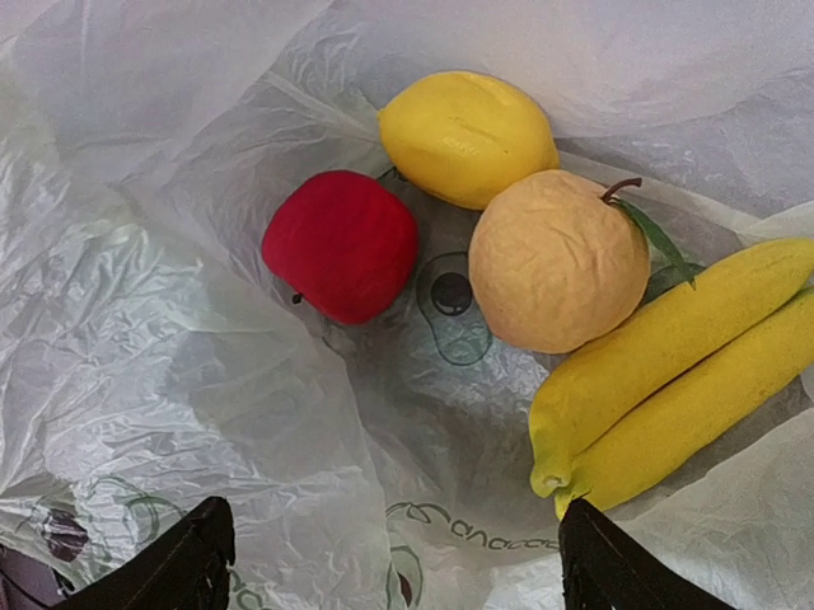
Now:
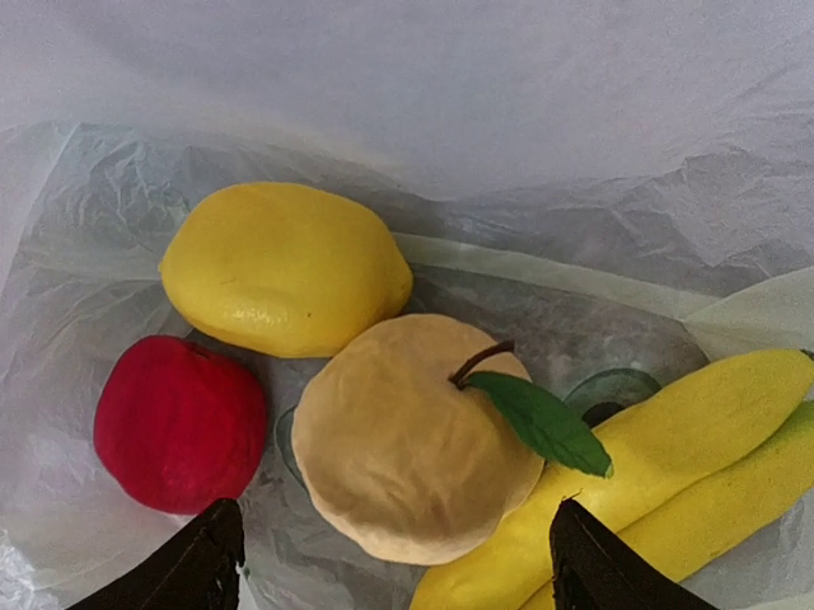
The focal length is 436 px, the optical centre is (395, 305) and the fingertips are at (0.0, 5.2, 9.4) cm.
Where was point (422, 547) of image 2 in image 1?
[575, 302]
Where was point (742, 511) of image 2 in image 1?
[779, 350]
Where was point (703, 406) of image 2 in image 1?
[750, 262]
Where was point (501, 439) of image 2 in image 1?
[632, 235]
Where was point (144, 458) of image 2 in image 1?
[324, 239]
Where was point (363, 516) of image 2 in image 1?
[541, 264]
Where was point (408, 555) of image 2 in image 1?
[556, 320]
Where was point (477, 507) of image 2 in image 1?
[617, 272]
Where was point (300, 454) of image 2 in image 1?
[481, 240]
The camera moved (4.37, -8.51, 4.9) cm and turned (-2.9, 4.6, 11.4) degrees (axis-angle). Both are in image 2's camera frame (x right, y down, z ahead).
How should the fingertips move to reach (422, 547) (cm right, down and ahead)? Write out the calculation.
Match in image 1: (575, 302)
Lens distortion: too large to triangulate
Estimated depth ≈ 9.7 cm
Right of the camera ≈ 0.7 cm
Down from the camera ≈ 6.0 cm
From the fingertips = (right, down, depth) − fingertips = (0.7, 6.0, 9.7) − (0.0, 5.2, 9.4) = (0.7, 0.8, 0.3) cm
Between the fingers? yes
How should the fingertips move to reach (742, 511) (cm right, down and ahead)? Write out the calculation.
Match in image 1: (779, 350)
Lens distortion: too large to triangulate
Estimated depth ≈ 9.6 cm
Right of the camera ≈ 10.9 cm
Down from the camera ≈ 6.5 cm
From the fingertips = (right, down, depth) − fingertips = (10.9, 6.5, 9.6) − (0.0, 5.2, 9.4) = (10.9, 1.3, 0.2) cm
Between the fingers? no
